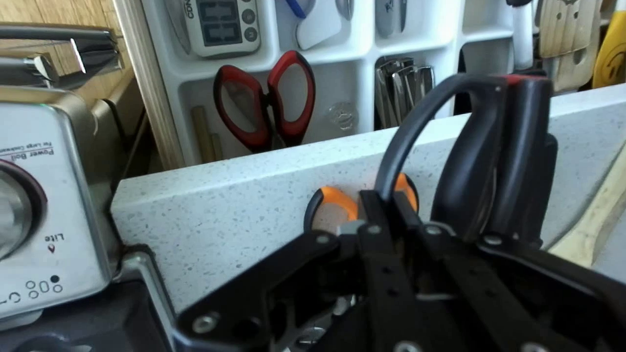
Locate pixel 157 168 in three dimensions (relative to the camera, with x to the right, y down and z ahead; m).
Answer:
(-0.136, -0.008, 0.309)

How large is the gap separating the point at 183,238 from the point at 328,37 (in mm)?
227

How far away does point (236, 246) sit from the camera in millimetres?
255

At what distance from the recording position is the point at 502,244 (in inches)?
4.62

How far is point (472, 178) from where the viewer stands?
0.166 meters

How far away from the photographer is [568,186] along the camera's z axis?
1.140 ft

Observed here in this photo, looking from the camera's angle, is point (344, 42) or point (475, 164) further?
point (344, 42)

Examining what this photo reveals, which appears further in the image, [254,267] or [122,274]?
[122,274]

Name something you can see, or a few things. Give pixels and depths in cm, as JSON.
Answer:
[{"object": "white-grey counter", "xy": [231, 230], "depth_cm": 24.8}]

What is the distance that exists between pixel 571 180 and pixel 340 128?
233mm

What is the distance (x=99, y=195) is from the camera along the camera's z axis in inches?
8.34

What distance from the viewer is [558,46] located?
1.301 feet

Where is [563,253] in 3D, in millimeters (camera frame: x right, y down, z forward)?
(264, 81, 383)

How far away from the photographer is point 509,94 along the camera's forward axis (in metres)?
0.155

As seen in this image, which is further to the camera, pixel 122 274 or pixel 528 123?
pixel 122 274

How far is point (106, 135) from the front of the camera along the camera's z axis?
252 millimetres

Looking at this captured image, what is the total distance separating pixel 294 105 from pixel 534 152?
23.1 centimetres

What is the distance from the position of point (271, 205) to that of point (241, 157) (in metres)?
0.043
